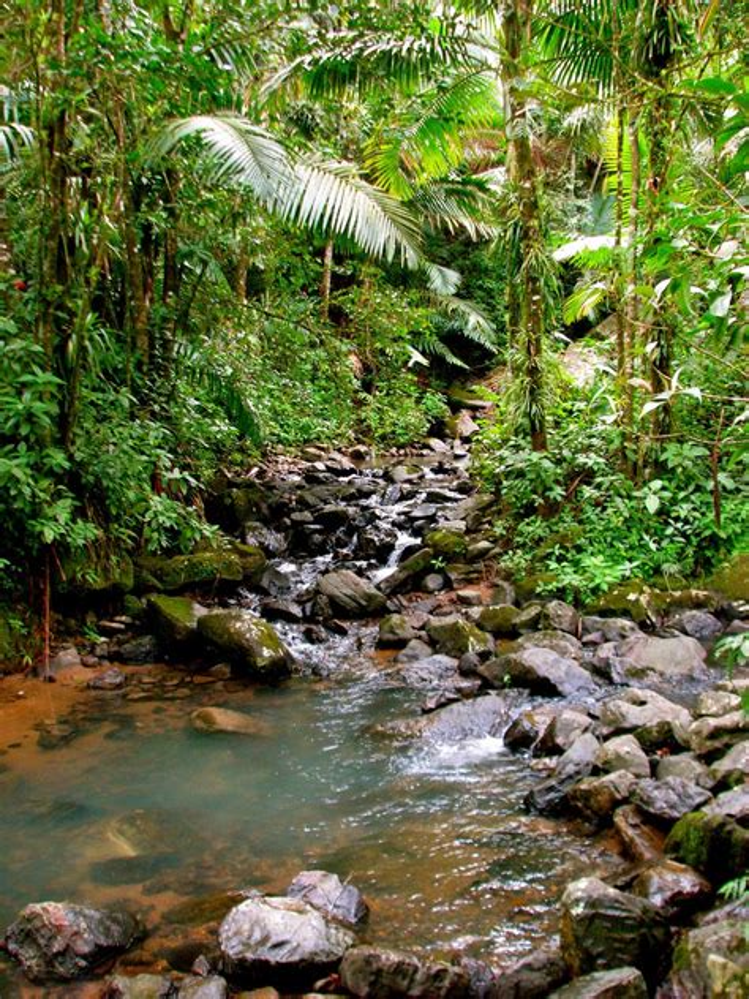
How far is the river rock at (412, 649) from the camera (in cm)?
665.6
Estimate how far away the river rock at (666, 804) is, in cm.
370.7
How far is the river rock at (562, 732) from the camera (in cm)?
478.5
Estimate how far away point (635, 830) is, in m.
3.645
